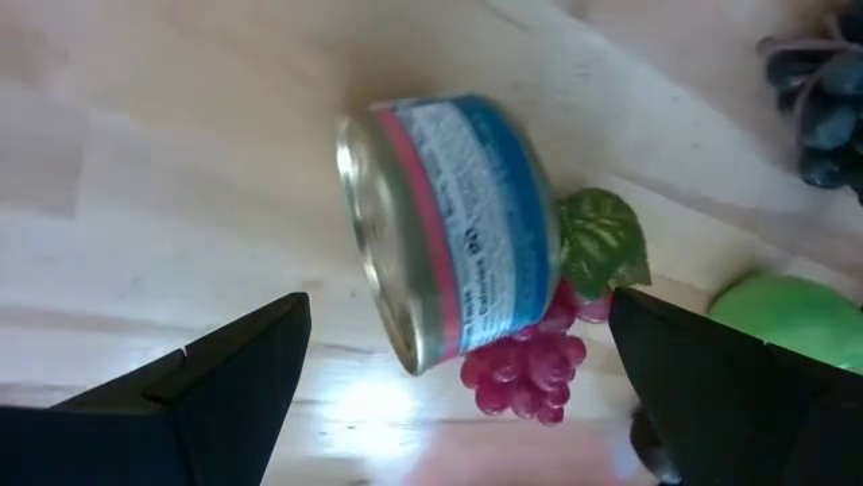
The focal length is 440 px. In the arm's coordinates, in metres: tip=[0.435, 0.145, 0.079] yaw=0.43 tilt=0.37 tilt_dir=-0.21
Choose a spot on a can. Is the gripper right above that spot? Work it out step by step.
Can: pixel (452, 231)
Where the gripper would land: (468, 309)
Offset right in the image ~ -0.003 m
Offset up in the image ~ 0.020 m
Image right, in the arm's axes = (cos(yaw), sin(yaw)) = (cos(0.43), sin(0.43)) = (0.909, 0.417)
Image up, in the arm's axes = (-sin(yaw), cos(yaw)) = (-0.417, 0.909)
Move = offset right * image right + offset up * image up = -0.003 * (0.909, 0.417) + 0.020 * (-0.417, 0.909) = (-0.011, 0.017) m
New position = tip + move = (0.435, 0.145) + (-0.011, 0.017) = (0.424, 0.162) m
Distance to move = sqrt((-0.011)**2 + 0.017**2) = 0.02025 m
Lined up (within 0.02 m)? 0.02025 >= 0.02, so no
